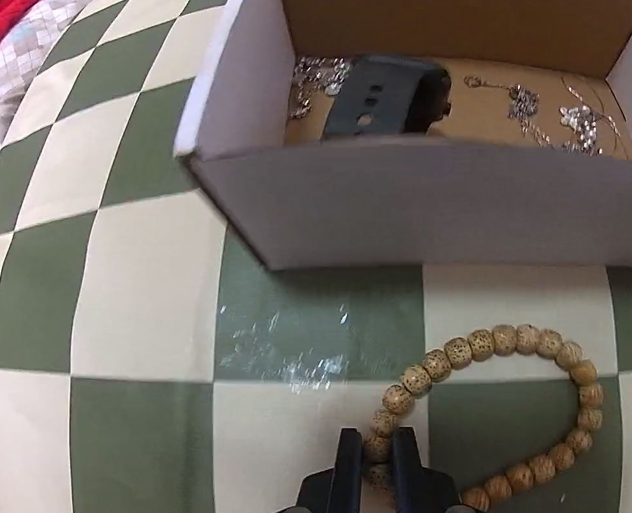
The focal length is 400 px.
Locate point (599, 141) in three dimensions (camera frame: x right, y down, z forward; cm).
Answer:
(12.9, -6.3, 14.8)

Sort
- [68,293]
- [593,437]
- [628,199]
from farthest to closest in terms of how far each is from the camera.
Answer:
[68,293] > [593,437] > [628,199]

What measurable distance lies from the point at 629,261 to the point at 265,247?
137 millimetres

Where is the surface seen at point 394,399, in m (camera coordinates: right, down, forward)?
(0.025, 0.046, 0.119)

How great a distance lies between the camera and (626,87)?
14.6 cm

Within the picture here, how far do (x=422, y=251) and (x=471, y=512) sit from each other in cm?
8.4

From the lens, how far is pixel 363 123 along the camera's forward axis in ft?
0.299

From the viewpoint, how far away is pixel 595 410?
0.347 feet

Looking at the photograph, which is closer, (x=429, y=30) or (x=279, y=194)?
(x=279, y=194)

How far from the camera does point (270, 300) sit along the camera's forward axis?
0.468ft

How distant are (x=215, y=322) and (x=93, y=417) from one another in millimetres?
69

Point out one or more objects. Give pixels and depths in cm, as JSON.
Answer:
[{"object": "black strap", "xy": [378, 104], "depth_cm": 9.3}, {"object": "box", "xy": [468, 214], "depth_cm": 10.3}]

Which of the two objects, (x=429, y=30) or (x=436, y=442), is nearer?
(x=436, y=442)

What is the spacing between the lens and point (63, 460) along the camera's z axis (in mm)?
133

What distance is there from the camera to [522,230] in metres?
0.109

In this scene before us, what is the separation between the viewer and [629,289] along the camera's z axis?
4.80 inches

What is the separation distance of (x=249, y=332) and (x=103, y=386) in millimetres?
70

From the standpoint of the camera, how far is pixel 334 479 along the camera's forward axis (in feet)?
0.279
